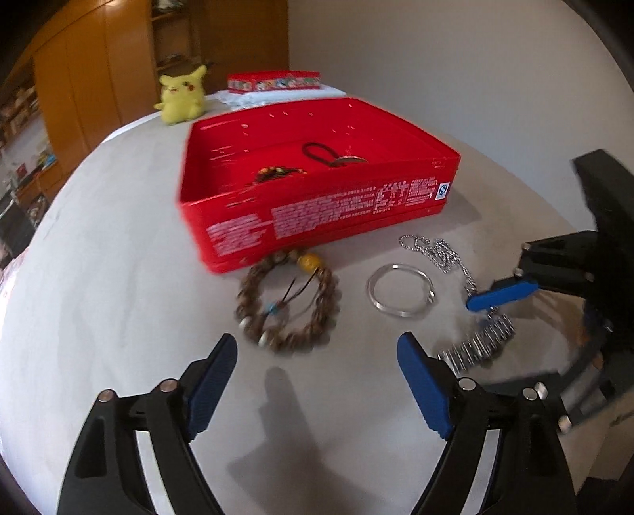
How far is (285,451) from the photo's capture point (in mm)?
102

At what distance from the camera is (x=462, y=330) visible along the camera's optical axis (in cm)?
14.8

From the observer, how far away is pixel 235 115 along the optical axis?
274mm

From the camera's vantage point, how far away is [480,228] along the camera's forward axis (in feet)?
0.723

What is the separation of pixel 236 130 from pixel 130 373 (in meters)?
0.319

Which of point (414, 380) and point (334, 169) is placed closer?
point (414, 380)

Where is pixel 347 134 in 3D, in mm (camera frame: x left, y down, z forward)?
(-50, -223, 354)

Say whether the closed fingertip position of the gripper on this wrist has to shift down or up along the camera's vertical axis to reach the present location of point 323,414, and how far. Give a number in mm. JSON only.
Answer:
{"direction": "down", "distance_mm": 45}

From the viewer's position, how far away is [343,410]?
0.386 ft

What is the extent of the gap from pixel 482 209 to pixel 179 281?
13.19 inches

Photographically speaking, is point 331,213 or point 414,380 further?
point 331,213

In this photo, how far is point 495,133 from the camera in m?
0.698

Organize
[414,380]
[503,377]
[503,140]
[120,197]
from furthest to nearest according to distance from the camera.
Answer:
[503,140] → [120,197] → [503,377] → [414,380]

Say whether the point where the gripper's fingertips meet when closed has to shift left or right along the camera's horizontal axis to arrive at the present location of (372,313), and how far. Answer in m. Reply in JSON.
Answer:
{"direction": "right", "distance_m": 0.038}

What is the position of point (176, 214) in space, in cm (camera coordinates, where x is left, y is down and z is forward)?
(15.0, -5.9, 22.5)

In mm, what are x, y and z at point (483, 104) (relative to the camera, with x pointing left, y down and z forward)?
(-711, -704, 668)

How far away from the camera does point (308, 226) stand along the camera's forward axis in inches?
7.01

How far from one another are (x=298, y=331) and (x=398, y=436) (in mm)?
89

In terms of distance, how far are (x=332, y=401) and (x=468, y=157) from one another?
468 millimetres

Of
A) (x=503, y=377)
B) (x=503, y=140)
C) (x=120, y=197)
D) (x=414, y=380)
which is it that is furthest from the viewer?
(x=503, y=140)

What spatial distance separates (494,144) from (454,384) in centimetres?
112.9

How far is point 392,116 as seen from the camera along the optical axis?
25.5cm

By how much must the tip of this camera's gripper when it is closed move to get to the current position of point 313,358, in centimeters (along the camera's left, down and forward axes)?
(0.2, 1.8, 0.8)

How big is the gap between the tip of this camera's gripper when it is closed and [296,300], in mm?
39

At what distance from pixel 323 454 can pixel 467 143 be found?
4.038 ft

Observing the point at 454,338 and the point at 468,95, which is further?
the point at 468,95

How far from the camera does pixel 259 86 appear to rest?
0.534 meters
